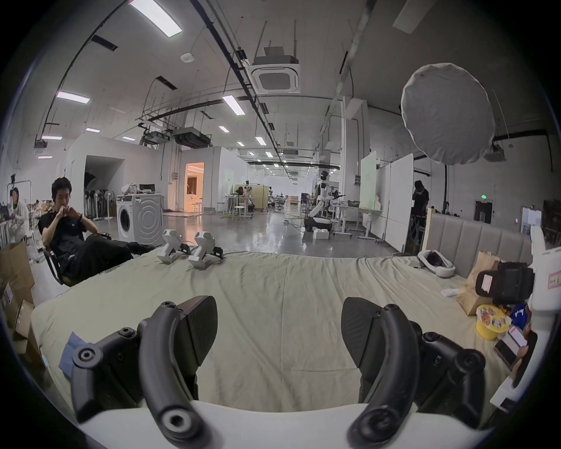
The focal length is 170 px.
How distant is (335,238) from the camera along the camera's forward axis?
3.606 m

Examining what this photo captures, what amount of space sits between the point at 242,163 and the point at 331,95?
4.715 m

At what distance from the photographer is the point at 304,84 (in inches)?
158.01

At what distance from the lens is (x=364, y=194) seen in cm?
389.9

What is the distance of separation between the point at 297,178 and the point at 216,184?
342.4 cm

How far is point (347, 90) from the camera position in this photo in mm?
3824

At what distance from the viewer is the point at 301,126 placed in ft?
20.785

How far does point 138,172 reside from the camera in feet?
15.119

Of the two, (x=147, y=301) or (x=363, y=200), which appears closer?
(x=147, y=301)

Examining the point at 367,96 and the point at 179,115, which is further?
the point at 179,115

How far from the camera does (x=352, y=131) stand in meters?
5.062

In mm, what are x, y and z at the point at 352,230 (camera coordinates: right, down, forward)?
(2029, 134, 4424)

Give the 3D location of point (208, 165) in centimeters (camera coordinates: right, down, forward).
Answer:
(-304.6, -257.0, 635.3)

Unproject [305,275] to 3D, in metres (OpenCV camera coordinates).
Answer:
(0.119, 0.236, 0.761)

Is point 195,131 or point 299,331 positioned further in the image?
point 195,131

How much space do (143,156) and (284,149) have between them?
19.968 feet

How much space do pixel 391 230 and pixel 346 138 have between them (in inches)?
155.41

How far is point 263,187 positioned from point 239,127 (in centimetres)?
298.7

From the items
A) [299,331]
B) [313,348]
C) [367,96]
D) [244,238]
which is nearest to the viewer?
[313,348]

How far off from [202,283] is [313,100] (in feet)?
21.997

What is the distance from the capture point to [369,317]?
73 millimetres

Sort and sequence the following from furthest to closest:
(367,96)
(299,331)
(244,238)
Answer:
1. (367,96)
2. (244,238)
3. (299,331)

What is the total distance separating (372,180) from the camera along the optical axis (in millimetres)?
3491
